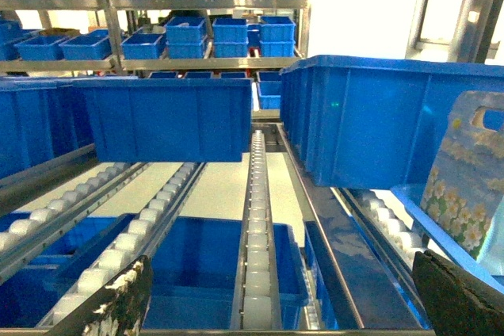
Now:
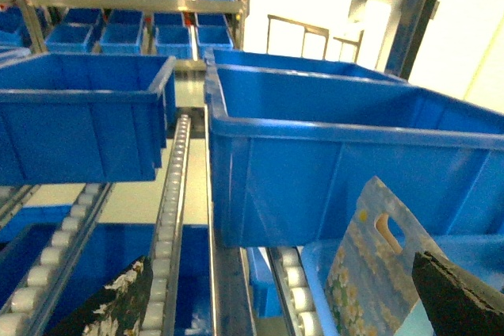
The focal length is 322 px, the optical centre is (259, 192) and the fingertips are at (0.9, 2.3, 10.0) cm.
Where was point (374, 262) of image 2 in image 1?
[473, 154]
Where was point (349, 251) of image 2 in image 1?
[444, 163]
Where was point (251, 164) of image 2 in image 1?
[346, 95]
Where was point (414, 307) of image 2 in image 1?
out of view
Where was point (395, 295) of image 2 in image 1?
[502, 161]
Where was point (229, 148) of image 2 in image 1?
[327, 80]
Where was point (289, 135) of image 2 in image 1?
[380, 67]
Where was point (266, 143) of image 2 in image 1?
[359, 74]
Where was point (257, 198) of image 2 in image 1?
[349, 135]
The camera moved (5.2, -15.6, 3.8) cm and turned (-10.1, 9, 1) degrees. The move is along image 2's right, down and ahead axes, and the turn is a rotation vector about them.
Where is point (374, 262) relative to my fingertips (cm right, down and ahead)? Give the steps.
Match in image 1: (473, 154)
Lens distortion: small
Corrected for the turn = (473, 154) rotated by (10.1, -9, -1) degrees = (411, 97)
Parallax in y = 97 - 262 = -165 px
Pixels from centre = 97 - 192 = -95 px
Depth = (focal length * move down - pixels from centre * move ahead) / parallax = (322 * (-15.6) - (-95) * 3.8) / (-165) = (-5023.2 - (-361)) / (-165) = -4662.2 / (-165) = 28.3 cm
Right of the camera = (x - centre x) * depth / focal length = (374 - 259) * 28.3 / 322 = 10.1 cm
Down from the camera = (y - centre y) * depth / focal length = (262 - 192) * 28.3 / 322 = 6.2 cm
From the fingertips = (right, down, depth) - fingertips = (10.1, 6.2, 28.3) - (0.9, 2.3, 10.0) = (9.2, 3.9, 18.3) cm
Between the fingers? no
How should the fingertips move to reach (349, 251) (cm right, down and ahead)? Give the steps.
Match in image 1: (444, 163)
Lens distortion: small
Corrected for the turn = (444, 163) rotated by (10.1, -9, -1) degrees = (385, 106)
Parallax in y = 106 - 251 = -145 px
Pixels from centre = 106 - 192 = -86 px
Depth = (focal length * move down - pixels from centre * move ahead) / parallax = (322 * (-15.6) - (-86) * 3.8) / (-145) = (-5023.2 - (-326.8)) / (-145) = -4696.4 / (-145) = 32.4 cm
Right of the camera = (x - centre x) * depth / focal length = (349 - 259) * 32.4 / 322 = 9.1 cm
Down from the camera = (y - centre y) * depth / focal length = (251 - 192) * 32.4 / 322 = 5.9 cm
From the fingertips = (right, down, depth) - fingertips = (9.1, 5.9, 32.4) - (0.9, 2.3, 10.0) = (8.2, 3.6, 22.4) cm
Between the fingers? no
